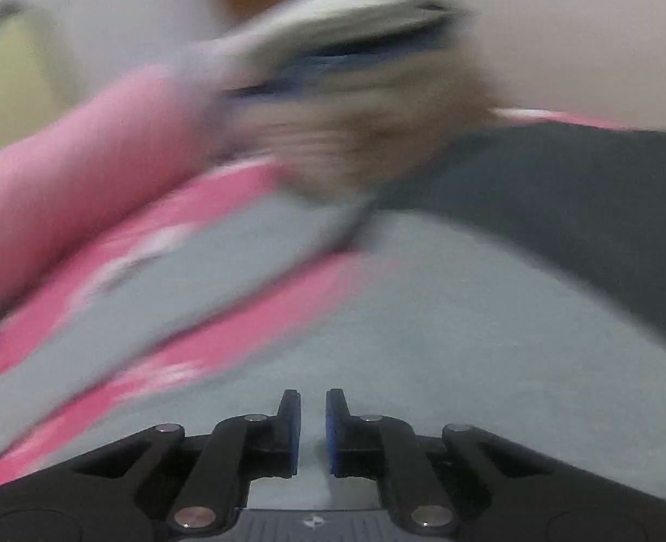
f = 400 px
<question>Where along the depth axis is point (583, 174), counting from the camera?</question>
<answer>Roughly 0.221 meters</answer>
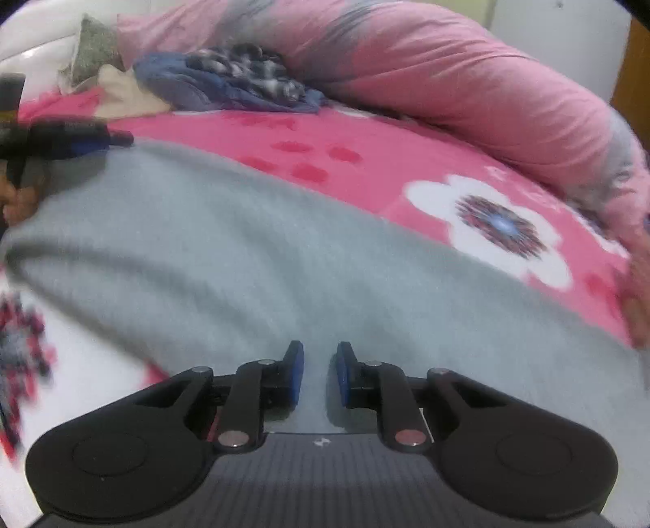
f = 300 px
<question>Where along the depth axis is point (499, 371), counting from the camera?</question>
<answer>Roughly 0.146 meters</answer>
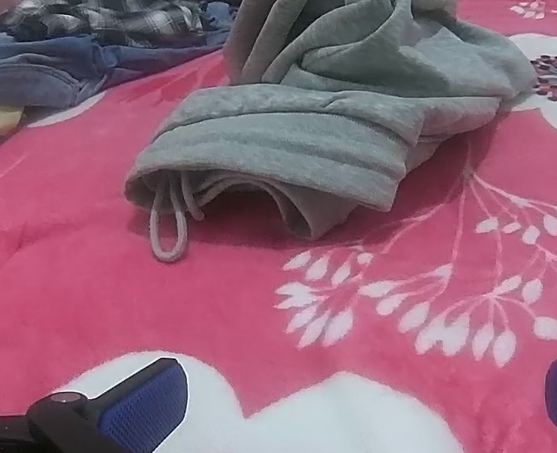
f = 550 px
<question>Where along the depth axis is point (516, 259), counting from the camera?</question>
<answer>Roughly 0.284 meters</answer>
